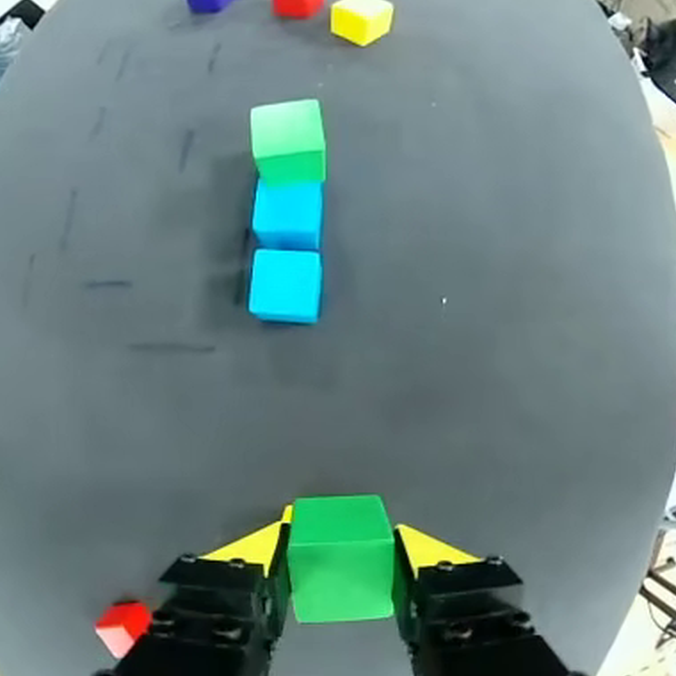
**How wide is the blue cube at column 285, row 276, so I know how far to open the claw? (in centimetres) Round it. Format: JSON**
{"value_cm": 3}

